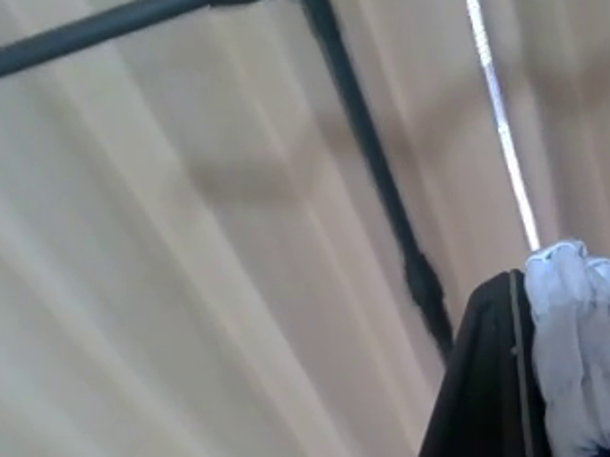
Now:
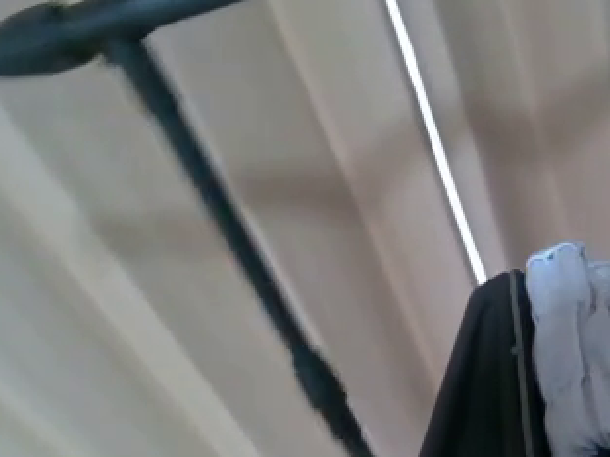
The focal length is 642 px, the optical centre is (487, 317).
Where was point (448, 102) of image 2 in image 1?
[509, 54]
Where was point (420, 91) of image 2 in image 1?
[483, 44]
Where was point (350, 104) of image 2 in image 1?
[419, 61]
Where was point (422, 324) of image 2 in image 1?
[469, 268]
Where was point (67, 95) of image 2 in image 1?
[178, 51]
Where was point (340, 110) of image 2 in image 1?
[410, 66]
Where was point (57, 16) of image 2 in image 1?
out of view
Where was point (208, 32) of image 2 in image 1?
out of view
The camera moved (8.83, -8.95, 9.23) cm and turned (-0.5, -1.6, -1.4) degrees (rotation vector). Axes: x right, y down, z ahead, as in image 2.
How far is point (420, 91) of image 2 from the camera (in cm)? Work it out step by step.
Same point in image 1: (483, 44)
Lens distortion: small
Without the rotation = (483, 44) rotated by (0.5, 1.6, 1.4) degrees = (508, 37)
Parallax in x = 508 - 420 = 88 px
Pixels from centre = 508 - 487 = 21 px
Depth = (focal length · move right - pixels from centre · move ahead) / parallax = (642 · 8.83 - 21 · 9.23) / 88 = (5668.86 - 193.83) / 88 = 5475.03 / 88 = 62.2 cm
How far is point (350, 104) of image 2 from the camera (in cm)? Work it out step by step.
Same point in image 1: (419, 61)
Lens distortion: small
Without the rotation = (419, 61) rotated by (0.5, 1.6, 1.4) degrees = (443, 54)
Parallax in x = 443 - 350 = 93 px
Pixels from centre = 443 - 487 = -44 px
Depth = (focal length · move right - pixels from centre · move ahead) / parallax = (642 · 8.83 - (-44) · 9.23) / 93 = (5668.86 - (-406.12)) / 93 = 6074.98 / 93 = 65.3 cm
